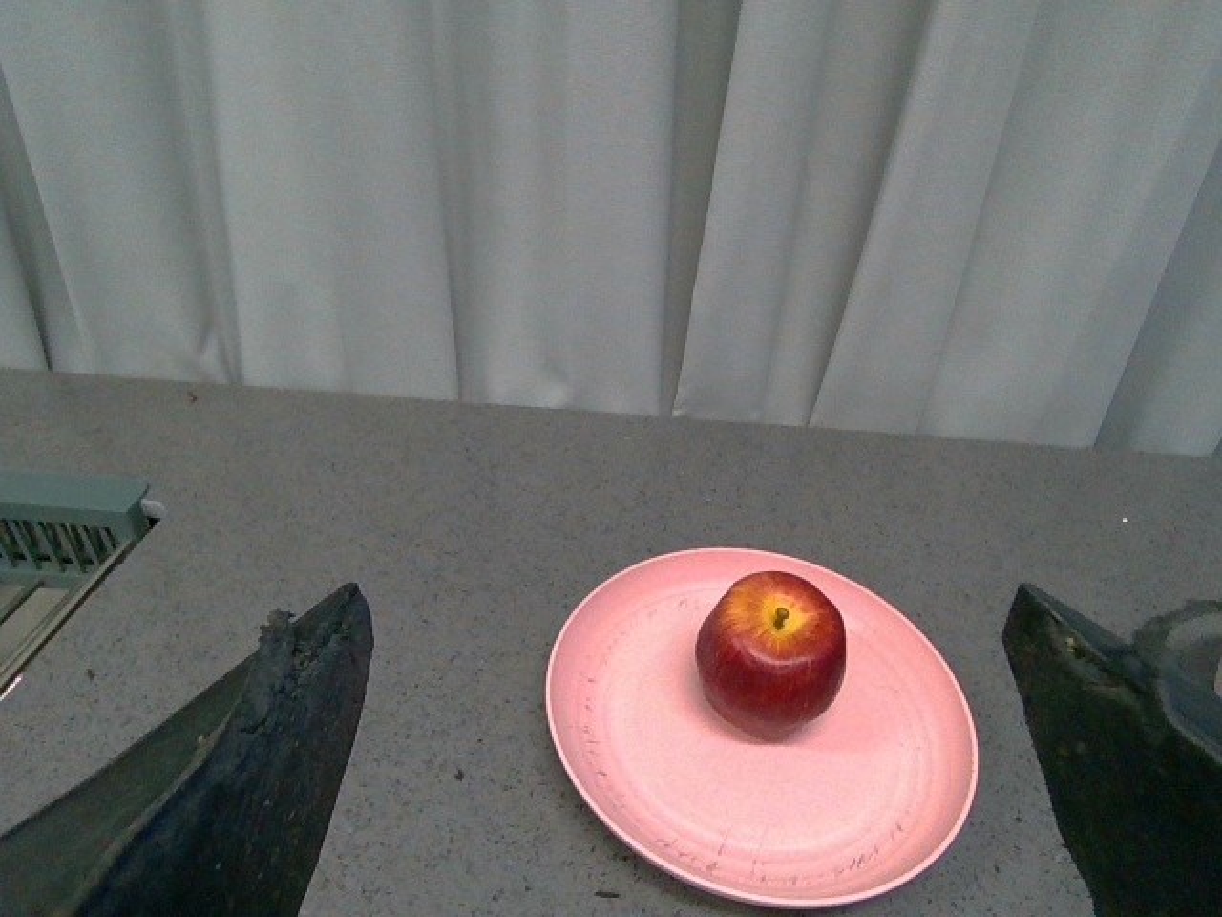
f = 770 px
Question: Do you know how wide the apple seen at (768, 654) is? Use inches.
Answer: 3.3 in

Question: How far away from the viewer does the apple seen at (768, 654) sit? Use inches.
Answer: 14.9 in

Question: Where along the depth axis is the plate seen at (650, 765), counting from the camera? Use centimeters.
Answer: 39.5 cm

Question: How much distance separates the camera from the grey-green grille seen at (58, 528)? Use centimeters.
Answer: 57.9 cm

